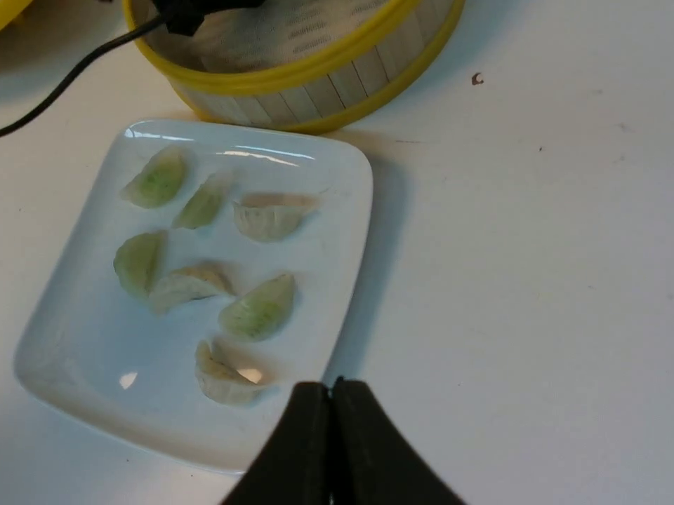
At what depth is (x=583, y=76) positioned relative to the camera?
0.42 meters

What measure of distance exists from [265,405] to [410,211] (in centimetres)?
15.9

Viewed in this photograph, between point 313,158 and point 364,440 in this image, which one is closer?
point 364,440

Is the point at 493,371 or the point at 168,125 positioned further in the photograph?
the point at 168,125

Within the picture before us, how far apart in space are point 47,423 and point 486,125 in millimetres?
376

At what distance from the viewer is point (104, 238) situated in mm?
494

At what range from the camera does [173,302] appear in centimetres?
44.8

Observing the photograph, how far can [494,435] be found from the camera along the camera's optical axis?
0.36m

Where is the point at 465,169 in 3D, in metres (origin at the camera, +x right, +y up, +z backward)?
(0.084, 0.055, -0.425)

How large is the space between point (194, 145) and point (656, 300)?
33.5cm

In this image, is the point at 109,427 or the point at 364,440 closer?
the point at 364,440

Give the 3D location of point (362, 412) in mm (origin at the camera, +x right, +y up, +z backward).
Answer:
(4, -25, -100)

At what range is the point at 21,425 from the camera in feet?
1.52

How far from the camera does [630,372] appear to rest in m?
0.35

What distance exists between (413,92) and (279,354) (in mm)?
209

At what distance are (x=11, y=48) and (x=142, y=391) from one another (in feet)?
1.35

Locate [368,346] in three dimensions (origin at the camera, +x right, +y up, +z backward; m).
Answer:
(0.020, -0.059, -0.400)

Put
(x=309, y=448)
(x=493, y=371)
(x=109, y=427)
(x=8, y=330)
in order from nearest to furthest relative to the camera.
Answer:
(x=309, y=448) < (x=493, y=371) < (x=109, y=427) < (x=8, y=330)

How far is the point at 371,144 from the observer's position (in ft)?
1.50

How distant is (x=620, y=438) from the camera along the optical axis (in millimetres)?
339

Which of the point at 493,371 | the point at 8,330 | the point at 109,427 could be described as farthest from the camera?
the point at 8,330

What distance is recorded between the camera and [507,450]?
1.159 ft

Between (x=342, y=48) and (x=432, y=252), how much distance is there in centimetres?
14.2
